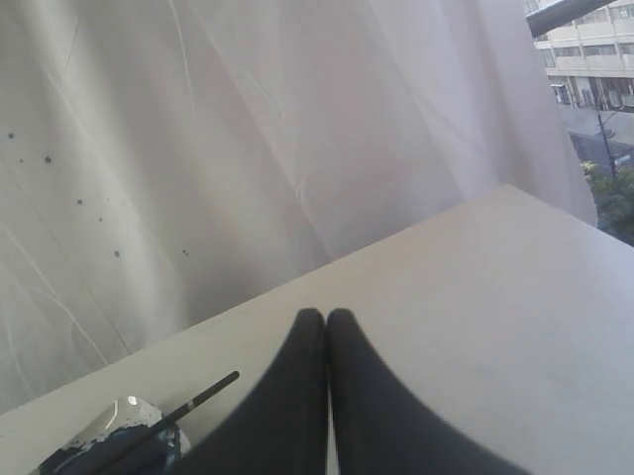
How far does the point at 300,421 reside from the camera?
7.2cm

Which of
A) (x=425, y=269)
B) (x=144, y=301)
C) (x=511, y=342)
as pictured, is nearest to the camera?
(x=511, y=342)

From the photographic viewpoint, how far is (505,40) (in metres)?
0.742

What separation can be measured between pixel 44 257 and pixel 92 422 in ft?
1.214

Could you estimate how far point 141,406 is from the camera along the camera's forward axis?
1.879 feet

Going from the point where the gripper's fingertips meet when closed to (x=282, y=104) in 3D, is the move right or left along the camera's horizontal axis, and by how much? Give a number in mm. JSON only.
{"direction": "left", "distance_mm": 53}

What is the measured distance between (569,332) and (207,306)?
607mm

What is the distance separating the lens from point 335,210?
824mm

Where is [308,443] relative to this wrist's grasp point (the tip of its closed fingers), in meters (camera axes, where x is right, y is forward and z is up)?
(-0.003, -0.053, 0.003)

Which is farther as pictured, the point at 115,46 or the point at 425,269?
the point at 115,46

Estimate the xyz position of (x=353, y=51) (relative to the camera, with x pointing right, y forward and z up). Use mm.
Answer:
(57, 748, 253)

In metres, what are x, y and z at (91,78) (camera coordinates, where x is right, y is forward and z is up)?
(-0.341, 0.748, 0.211)

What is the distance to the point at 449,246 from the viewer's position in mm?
650

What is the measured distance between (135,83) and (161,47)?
0.069 metres

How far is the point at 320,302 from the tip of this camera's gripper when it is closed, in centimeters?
54.6

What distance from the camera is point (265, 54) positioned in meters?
0.744

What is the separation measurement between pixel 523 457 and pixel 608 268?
0.228 m

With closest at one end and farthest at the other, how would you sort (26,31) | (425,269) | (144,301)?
(425,269) < (26,31) < (144,301)

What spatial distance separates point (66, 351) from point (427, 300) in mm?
695

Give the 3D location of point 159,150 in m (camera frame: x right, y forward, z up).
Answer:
(-0.249, 0.783, 0.106)

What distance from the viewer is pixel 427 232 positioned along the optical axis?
0.722 meters

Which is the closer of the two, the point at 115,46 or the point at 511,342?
the point at 511,342

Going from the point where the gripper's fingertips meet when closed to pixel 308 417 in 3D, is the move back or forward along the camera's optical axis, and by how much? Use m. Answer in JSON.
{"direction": "back", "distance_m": 0.046}

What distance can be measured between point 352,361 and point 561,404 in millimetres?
327

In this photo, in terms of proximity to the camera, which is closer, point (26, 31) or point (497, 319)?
point (497, 319)

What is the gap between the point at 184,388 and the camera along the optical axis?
614mm

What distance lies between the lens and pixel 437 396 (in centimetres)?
41.0
